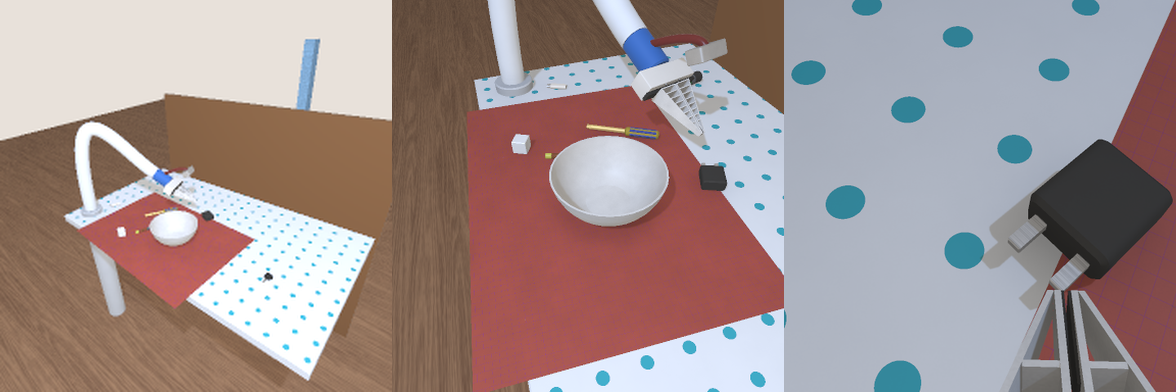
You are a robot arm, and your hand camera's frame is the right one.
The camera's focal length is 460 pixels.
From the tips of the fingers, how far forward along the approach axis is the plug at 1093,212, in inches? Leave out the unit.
2.4
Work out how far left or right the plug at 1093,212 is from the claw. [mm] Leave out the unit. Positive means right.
15
